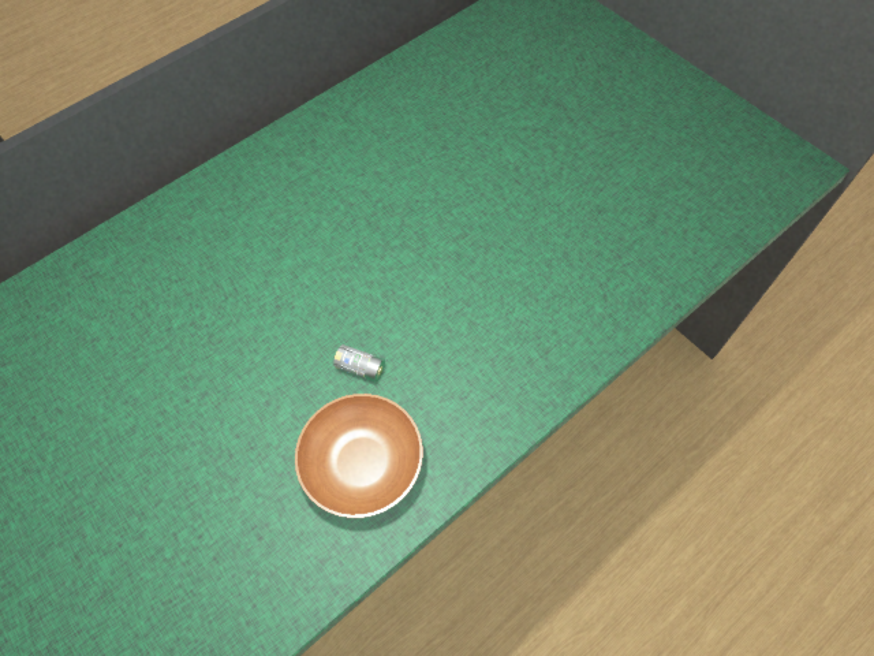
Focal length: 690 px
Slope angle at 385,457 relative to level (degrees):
1 degree
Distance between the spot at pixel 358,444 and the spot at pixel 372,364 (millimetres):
106 mm
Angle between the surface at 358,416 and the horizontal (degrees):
38 degrees
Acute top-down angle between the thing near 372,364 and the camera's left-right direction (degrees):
22 degrees
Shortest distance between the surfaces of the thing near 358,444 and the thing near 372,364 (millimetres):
33 mm
